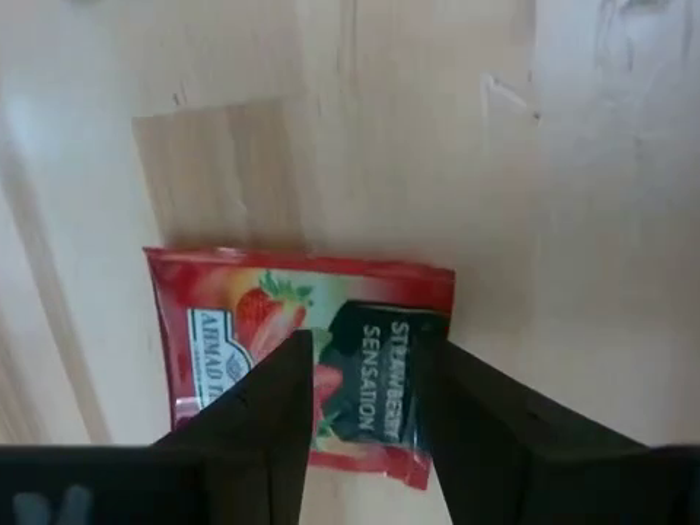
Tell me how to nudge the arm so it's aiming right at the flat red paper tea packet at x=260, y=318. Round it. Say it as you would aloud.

Left by two centimetres, up by one centimetre

